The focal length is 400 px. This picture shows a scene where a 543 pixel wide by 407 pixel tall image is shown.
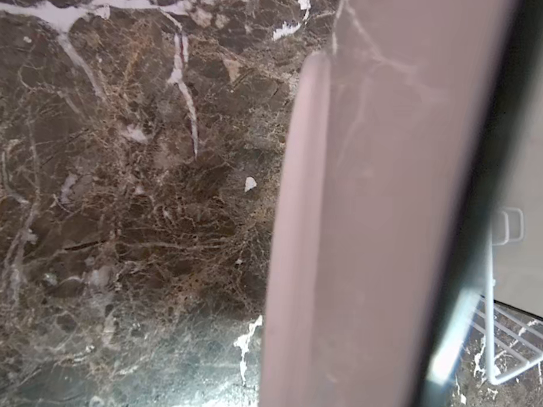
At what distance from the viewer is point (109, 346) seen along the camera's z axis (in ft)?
0.764

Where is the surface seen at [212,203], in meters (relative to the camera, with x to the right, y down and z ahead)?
(-0.039, 0.000, 0.266)

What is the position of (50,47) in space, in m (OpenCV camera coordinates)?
(-0.117, -0.077, 0.216)

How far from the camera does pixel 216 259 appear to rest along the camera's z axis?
0.881 feet

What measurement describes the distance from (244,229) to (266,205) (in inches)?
0.95

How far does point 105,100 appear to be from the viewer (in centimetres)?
23.1

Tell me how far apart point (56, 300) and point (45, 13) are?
5.64 inches

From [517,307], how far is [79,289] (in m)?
0.321

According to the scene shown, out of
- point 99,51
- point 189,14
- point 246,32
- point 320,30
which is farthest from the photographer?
point 320,30

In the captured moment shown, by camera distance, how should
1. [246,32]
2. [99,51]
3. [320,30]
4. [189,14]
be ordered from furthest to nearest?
1. [320,30]
2. [246,32]
3. [189,14]
4. [99,51]

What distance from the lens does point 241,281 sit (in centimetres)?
27.8

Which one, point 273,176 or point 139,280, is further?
point 273,176

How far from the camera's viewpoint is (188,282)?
0.258m

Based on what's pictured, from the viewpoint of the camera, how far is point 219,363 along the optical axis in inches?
10.65

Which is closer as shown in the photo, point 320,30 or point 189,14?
point 189,14

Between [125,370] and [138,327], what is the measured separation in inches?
0.96

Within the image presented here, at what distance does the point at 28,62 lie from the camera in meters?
0.211

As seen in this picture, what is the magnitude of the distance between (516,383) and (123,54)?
567 millimetres

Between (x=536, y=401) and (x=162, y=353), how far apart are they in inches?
21.41

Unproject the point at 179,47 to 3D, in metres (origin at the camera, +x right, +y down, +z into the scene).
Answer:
(-0.058, -0.091, 0.253)

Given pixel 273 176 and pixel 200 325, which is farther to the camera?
pixel 273 176

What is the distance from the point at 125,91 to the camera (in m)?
0.236

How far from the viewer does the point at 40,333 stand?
215 mm
